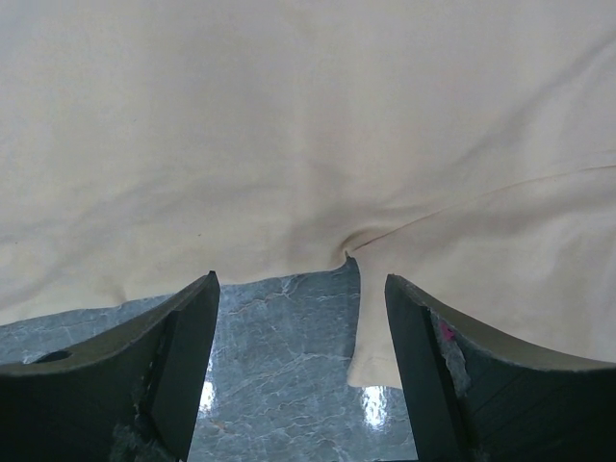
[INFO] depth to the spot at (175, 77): 239 millimetres
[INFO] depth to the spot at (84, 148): 241 millimetres
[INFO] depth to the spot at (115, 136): 240 millimetres
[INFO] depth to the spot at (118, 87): 239 millimetres
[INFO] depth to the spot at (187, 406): 109 millimetres
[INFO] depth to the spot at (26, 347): 248 millimetres
